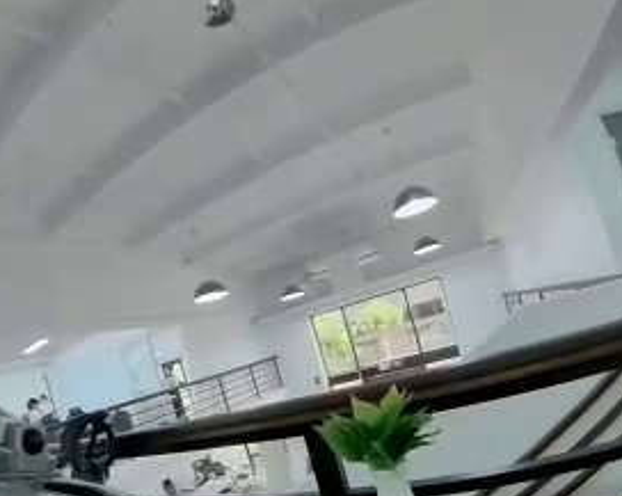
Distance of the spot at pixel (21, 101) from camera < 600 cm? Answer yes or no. yes
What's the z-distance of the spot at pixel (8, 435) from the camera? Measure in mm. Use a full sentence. Looking through the camera, the spot at pixel (8, 435) is about 150 mm away.
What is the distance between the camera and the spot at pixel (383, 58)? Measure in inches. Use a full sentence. The spot at pixel (383, 58) lies at roughly 144.8 in from the camera.
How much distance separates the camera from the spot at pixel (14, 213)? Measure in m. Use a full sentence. Seen from the camera, the spot at pixel (14, 213) lies at a depth of 3.758 m.
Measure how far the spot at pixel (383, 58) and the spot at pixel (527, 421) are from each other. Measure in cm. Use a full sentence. The real-world distance between the spot at pixel (383, 58) and the spot at pixel (527, 421) is approximately 363.9 cm.
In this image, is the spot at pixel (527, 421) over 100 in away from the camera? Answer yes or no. no
